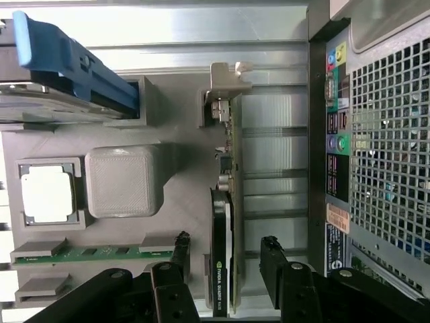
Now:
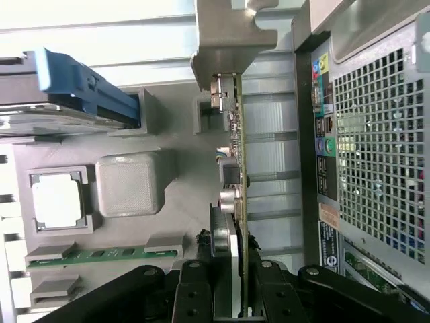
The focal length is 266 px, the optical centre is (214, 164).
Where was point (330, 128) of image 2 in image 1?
[345, 124]
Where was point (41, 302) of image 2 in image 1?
[28, 301]
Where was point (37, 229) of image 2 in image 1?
[26, 223]
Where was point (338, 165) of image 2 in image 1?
[352, 164]
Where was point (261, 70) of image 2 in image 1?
[271, 60]
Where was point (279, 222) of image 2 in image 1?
[282, 222]
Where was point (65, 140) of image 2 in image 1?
[57, 129]
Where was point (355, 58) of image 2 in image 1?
[377, 48]
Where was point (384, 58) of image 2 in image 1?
[417, 46]
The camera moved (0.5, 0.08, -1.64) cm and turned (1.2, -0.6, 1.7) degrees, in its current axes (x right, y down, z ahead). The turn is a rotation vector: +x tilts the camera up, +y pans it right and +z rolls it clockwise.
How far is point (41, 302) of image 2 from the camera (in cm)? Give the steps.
Match in image 1: (28, 301)
Lens distortion: small
Corrected for the turn = (28, 301) rotated by (-1.2, 0.6, -1.7) degrees = (34, 313)
Parallax in y = 313 - 302 = 11 px
Pixels from centre = 313 - 164 = 149 px
Depth = (focal length × move down - pixels from centre × move ahead) / parallax = (266 × 0.08 - 149 × (-1.64)) / 11 = (21.28 - (-244.36)) / 11 = 265.64 / 11 = 24.1 cm
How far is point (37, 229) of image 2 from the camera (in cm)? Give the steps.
Match in image 1: (26, 223)
Lens distortion: small
Corrected for the turn = (26, 223) rotated by (-1.2, 0.6, -1.7) degrees = (31, 234)
Parallax in x = 31 - 37 = -6 px, too small to triangulate
Depth ≈ 24.8 cm
